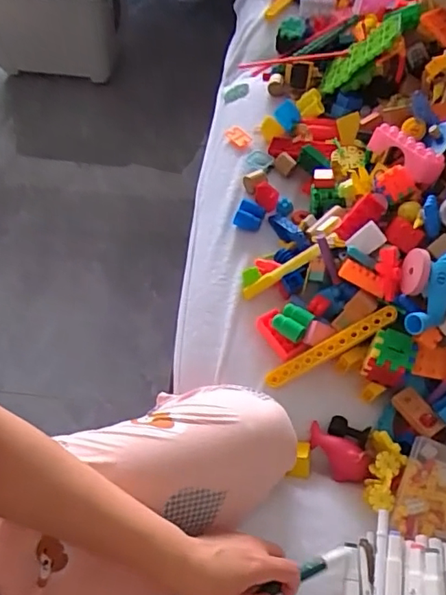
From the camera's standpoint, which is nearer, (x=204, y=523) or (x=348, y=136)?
(x=204, y=523)

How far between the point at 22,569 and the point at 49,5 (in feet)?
4.792

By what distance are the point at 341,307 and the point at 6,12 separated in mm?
1383

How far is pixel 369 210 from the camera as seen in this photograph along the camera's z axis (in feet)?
2.205

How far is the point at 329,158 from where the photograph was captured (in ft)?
2.698

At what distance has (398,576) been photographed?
50.9 cm

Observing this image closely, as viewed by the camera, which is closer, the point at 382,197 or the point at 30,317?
the point at 382,197

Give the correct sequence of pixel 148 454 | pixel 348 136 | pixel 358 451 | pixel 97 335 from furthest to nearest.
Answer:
1. pixel 97 335
2. pixel 348 136
3. pixel 358 451
4. pixel 148 454

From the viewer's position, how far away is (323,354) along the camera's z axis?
642 millimetres

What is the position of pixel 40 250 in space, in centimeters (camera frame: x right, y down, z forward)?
(-49.4, -12.8, 144.5)

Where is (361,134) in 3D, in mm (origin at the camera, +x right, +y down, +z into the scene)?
(213, -251, 813)

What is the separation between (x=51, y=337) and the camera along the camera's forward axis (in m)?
1.174

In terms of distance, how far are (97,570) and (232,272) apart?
412 mm

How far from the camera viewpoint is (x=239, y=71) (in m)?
1.017

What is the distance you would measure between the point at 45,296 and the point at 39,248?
0.742ft

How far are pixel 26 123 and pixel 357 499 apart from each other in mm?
1558

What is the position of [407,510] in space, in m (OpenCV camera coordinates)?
(0.199, 0.230, 0.558)

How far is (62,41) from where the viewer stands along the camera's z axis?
153.4cm

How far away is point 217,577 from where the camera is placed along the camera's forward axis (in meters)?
0.467

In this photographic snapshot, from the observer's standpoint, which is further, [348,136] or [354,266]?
[348,136]

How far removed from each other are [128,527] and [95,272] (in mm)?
1037

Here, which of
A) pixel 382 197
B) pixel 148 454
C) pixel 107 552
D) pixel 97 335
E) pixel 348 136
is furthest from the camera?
pixel 97 335

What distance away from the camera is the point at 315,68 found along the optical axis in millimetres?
937
